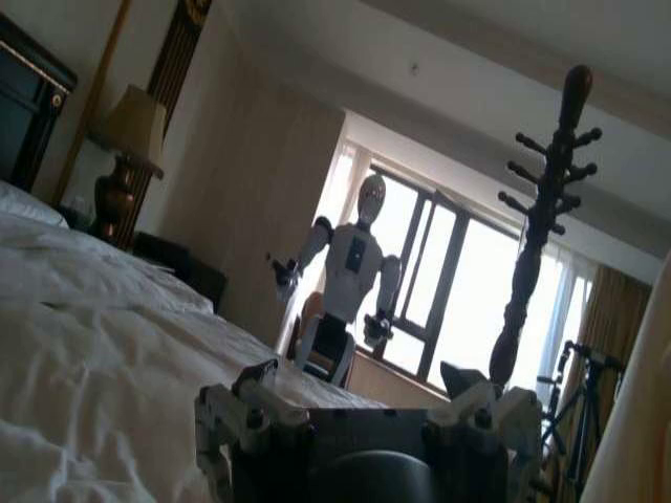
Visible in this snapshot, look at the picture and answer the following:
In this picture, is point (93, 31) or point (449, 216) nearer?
point (93, 31)

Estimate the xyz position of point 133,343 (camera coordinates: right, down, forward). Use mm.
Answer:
(-516, 162, 848)

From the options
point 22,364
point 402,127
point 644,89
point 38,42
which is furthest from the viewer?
point 402,127

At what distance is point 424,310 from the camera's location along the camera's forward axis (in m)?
4.47

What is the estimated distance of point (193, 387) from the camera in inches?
30.91

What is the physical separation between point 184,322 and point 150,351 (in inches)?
14.75

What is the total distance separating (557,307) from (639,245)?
115.0 cm

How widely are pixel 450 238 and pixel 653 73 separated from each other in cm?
254.1

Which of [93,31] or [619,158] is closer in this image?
[93,31]

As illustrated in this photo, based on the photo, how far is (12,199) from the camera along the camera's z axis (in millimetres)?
1326

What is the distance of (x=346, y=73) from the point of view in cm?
350.1

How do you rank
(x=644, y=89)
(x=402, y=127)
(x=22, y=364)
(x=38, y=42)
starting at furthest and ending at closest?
(x=402, y=127), (x=644, y=89), (x=38, y=42), (x=22, y=364)

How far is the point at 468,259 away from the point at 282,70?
2.94 metres

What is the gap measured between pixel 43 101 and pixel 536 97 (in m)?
3.16

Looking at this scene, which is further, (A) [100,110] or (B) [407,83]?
(B) [407,83]

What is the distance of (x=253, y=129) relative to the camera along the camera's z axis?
11.886ft

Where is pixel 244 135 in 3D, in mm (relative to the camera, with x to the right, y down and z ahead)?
(-1007, -967, 3613)

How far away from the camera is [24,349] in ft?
2.00

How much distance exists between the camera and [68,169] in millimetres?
1991

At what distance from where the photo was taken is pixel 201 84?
2990 mm

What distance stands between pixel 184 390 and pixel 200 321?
66.2 cm

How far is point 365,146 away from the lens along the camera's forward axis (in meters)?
4.17

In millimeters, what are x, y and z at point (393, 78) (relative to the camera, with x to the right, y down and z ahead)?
(506, -1261, 3199)
